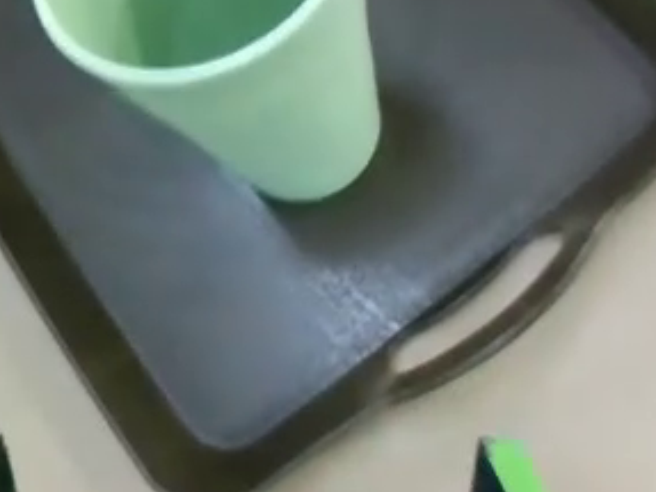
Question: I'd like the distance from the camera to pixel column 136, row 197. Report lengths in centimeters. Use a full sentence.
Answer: Measured from the camera, pixel column 136, row 197 is 36.0 cm away.

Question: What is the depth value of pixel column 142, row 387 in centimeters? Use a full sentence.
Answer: Seen from the camera, pixel column 142, row 387 lies at a depth of 33.7 cm.

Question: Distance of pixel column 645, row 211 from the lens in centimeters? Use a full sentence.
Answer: In this image, the depth of pixel column 645, row 211 is roughly 32.3 cm.

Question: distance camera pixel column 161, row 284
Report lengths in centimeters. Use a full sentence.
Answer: The distance between the camera and pixel column 161, row 284 comes out to 35.0 cm.

